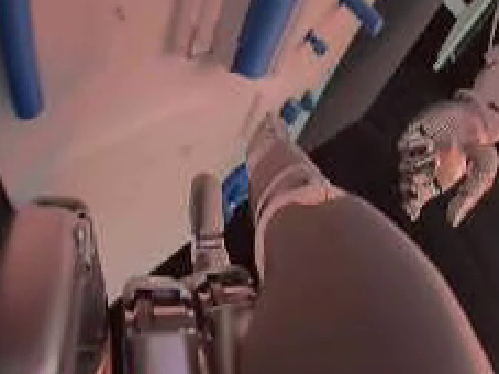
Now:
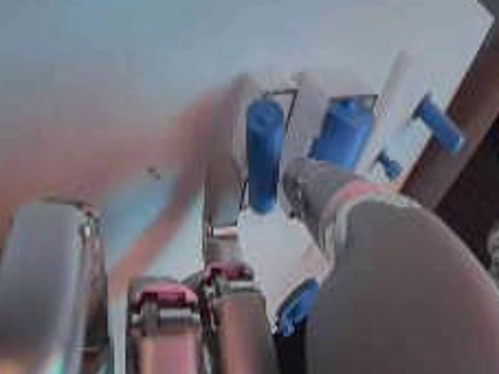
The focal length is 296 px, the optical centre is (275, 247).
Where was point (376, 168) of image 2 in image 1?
[306, 46]
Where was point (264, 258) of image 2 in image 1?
[203, 121]
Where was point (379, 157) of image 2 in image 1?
[307, 35]
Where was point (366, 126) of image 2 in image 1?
out of view
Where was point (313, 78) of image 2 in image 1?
out of view
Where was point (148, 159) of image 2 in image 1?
[116, 0]
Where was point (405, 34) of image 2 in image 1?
out of view
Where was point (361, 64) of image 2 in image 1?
out of view
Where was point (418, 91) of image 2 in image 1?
out of view
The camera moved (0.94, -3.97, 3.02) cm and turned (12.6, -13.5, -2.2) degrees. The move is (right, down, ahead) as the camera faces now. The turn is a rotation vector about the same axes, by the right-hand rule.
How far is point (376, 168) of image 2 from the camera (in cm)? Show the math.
In image 1: (306, 46)
Lens distortion: too large to triangulate
Depth by eye ≈ 24.6 cm
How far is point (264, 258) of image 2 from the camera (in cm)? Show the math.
In image 1: (203, 121)
Lens distortion: too large to triangulate
Depth by eye ≈ 23.8 cm
